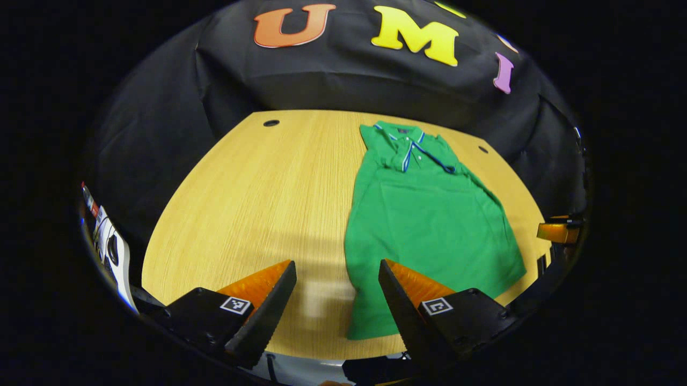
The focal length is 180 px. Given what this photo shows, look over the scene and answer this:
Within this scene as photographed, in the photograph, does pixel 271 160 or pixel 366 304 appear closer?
pixel 366 304

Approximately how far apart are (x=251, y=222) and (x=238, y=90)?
2.072ft

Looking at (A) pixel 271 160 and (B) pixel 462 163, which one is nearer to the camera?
(A) pixel 271 160

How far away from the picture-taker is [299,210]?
23.5 cm

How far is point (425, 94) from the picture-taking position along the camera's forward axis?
479mm

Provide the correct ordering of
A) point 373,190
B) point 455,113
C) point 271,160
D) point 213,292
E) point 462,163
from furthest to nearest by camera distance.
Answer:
point 455,113
point 462,163
point 271,160
point 373,190
point 213,292

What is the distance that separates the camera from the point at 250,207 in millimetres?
231

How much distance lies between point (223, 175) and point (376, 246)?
0.31 metres

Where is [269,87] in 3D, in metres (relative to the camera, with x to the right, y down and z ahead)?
(-0.264, -0.458, 0.469)

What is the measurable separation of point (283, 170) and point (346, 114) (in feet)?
1.32

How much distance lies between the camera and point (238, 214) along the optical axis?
21.9 cm

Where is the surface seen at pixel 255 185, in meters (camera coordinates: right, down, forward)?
(-0.147, -0.023, 0.267)

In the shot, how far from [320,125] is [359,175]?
284 mm

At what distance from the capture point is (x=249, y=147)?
0.36 meters

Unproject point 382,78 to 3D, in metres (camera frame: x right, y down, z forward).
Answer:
(0.145, -0.471, 0.452)

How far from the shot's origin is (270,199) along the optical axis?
0.25 meters

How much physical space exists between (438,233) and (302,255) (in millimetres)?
194

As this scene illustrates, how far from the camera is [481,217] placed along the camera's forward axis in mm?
248

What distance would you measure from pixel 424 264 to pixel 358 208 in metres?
0.13

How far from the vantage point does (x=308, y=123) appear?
0.48 metres

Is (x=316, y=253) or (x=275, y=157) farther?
(x=275, y=157)

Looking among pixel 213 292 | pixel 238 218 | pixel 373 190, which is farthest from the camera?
pixel 373 190

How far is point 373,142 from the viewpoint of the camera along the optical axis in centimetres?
40.8
